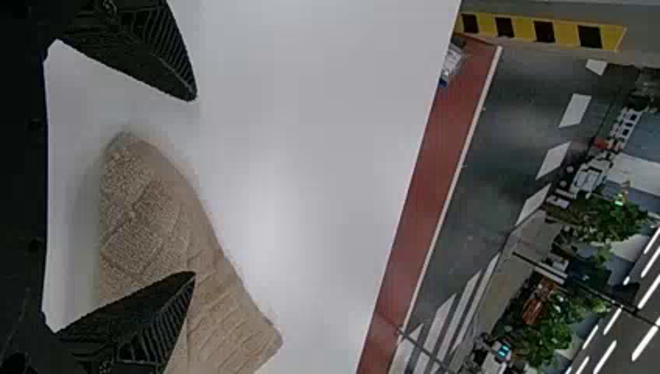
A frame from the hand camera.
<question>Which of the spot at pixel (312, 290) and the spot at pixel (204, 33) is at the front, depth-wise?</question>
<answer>the spot at pixel (204, 33)</answer>
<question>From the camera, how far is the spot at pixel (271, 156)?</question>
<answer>About 31.4 cm.</answer>
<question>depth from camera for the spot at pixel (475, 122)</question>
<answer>The spot at pixel (475, 122) sits about 280.6 cm away.</answer>
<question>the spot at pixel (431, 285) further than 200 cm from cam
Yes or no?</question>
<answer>Yes</answer>
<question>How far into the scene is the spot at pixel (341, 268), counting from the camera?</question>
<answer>It's 47.7 cm away.</answer>
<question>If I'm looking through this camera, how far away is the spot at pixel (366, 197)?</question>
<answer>Maybe 44.9 cm.</answer>
